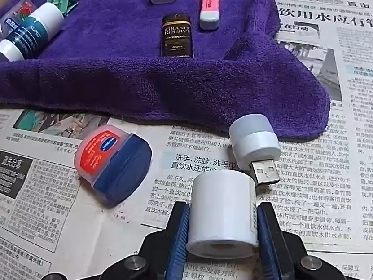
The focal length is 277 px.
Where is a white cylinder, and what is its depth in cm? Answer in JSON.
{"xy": [223, 216], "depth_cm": 10.2}
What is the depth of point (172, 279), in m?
0.076
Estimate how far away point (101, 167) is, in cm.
12.5
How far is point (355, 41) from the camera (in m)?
0.207
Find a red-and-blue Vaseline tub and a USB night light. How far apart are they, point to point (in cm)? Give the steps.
Red-and-blue Vaseline tub: pixel (112, 162), depth: about 12.7 cm
USB night light: pixel (255, 149), depth: about 12.8 cm
Difference in the image plane: about 6.9 cm
Depth difference = 12.8 - 12.7 = 0.1 cm
Total distance = sqrt(difference in the image plane^2 + depth difference^2) = sqrt(6.9^2 + 0.1^2) = 6.9 cm
